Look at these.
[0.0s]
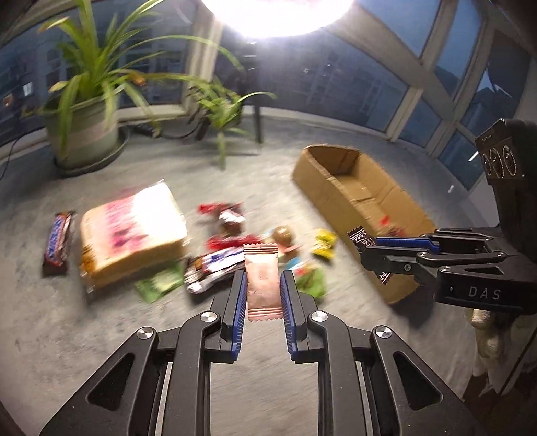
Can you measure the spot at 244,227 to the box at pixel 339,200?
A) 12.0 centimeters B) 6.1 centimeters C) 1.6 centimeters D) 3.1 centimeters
A) 12.0 centimeters
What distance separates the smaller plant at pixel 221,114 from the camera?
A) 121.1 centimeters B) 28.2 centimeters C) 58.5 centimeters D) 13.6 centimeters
B) 28.2 centimeters
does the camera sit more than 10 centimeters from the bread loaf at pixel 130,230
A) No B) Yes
B) Yes
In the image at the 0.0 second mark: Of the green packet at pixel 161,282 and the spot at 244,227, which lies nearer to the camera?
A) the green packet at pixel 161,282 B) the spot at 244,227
A) the green packet at pixel 161,282
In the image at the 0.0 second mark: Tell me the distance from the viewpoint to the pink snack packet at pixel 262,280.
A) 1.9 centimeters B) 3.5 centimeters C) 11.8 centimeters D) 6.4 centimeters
C) 11.8 centimeters
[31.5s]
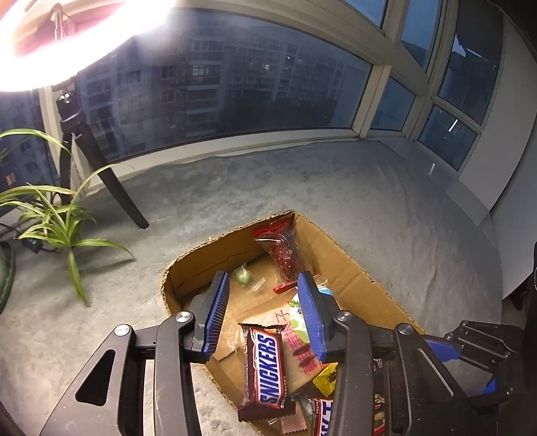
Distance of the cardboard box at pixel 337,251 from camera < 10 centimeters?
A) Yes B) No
B) No
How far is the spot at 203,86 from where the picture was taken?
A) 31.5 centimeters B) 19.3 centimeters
A) 31.5 centimeters
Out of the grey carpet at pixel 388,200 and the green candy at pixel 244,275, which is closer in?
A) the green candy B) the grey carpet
A) the green candy
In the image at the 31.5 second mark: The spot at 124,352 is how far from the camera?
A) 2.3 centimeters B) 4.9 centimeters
B) 4.9 centimeters
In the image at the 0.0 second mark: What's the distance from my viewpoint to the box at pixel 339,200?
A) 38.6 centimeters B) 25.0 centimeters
B) 25.0 centimeters
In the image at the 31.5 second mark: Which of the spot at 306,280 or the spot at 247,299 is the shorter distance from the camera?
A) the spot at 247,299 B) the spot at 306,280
B) the spot at 306,280
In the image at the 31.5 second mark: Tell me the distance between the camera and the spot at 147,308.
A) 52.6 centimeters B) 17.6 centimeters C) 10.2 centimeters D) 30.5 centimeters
B) 17.6 centimeters
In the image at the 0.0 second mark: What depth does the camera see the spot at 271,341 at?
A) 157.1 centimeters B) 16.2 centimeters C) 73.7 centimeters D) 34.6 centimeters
B) 16.2 centimeters
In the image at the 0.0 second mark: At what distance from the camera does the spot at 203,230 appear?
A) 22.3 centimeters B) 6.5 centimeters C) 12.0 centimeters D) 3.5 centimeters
A) 22.3 centimeters
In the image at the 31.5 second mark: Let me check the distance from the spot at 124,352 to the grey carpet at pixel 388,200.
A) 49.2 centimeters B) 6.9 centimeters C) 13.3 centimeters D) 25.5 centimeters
A) 49.2 centimeters
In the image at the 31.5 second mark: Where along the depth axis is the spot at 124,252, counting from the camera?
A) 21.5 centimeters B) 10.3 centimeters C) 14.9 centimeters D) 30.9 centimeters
A) 21.5 centimeters
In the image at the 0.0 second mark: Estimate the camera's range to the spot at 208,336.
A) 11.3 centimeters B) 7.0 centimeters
B) 7.0 centimeters
